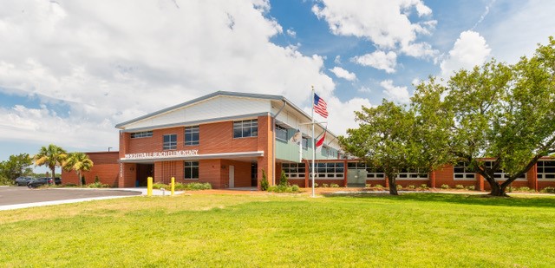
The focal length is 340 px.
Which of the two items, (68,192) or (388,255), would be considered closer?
(388,255)

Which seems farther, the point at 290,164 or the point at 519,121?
the point at 290,164

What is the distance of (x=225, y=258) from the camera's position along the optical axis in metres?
6.24

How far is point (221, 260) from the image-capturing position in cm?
616

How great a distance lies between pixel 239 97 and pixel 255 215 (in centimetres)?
1993

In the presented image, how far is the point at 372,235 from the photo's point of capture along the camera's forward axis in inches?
321

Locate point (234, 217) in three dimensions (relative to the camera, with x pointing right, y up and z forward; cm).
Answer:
(-141, -274, 1105)

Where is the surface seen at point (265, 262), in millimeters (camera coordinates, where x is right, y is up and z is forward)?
(-211, -2312, 6055)

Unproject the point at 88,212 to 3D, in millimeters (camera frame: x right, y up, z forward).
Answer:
(-7242, -2983, 12844)

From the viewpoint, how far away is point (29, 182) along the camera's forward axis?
1618 inches

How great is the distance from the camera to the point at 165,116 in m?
34.6

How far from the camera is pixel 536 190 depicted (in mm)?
29078

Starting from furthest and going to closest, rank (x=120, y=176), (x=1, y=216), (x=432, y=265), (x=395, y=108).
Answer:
(x=120, y=176) → (x=395, y=108) → (x=1, y=216) → (x=432, y=265)

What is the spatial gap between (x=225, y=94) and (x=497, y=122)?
20926 millimetres

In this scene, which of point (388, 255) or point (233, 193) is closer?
point (388, 255)

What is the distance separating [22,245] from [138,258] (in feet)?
10.5

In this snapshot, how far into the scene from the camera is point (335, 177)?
117ft

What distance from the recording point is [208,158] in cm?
3119

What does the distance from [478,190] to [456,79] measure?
39.3ft

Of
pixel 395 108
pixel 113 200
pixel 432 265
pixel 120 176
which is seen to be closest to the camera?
pixel 432 265

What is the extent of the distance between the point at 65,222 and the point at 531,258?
11958 millimetres

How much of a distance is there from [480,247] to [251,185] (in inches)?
1249

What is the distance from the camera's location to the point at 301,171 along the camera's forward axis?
120 ft
